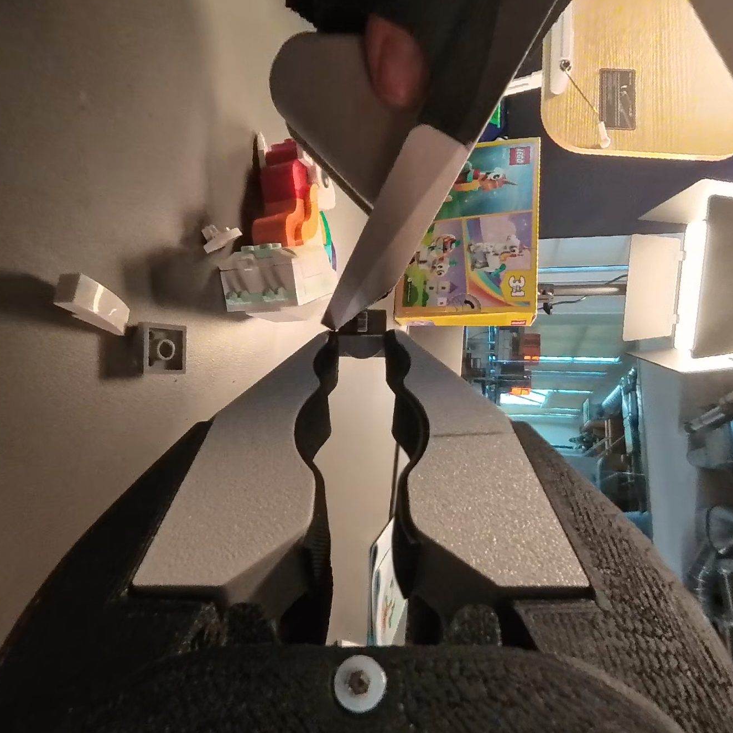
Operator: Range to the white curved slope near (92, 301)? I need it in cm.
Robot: Roughly 11.2 cm.
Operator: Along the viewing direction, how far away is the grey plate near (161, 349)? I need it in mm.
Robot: Roughly 143 mm.
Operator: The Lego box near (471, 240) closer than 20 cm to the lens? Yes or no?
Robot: No.
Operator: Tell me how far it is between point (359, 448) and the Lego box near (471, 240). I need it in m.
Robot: 0.248 m
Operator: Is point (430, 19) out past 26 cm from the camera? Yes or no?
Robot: No.
